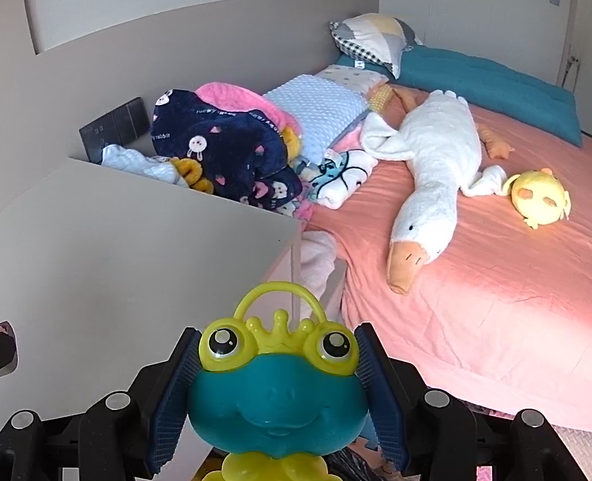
Is the white goose plush seen at 434,164 in excess of 100 centimetres from the lens?
=> nope
From the camera, how far is the loop handle seen at 280,286? Use a full sentence.
=> From the lens, the loop handle seen at 280,286 is about 13.8 centimetres away.
Is pixel 245,352 set back farther from the camera than the pink-sheeted bed seen at 528,276?
=> nope
Of pixel 496,406 and pixel 492,49, which lies nearer to the camera? Use a full sentence.
=> In the comparison between pixel 496,406 and pixel 492,49, the closer to the camera is pixel 496,406.
How far is pixel 309,121 from where the picture was taken? Use a full sentence.
=> Measured from the camera, pixel 309,121 is 85.8 centimetres away.
From this vantage point, how far off is pixel 490,384? Use a full sentence.
=> The picture puts pixel 490,384 at a depth of 77.5 centimetres.
What's the z-distance of pixel 444,169 from the camera? Use a full sentence.
=> From where the picture was taken, pixel 444,169 is about 81.1 centimetres away.
I need to know: is pixel 407,331 over 40 centimetres from the camera?
=> yep
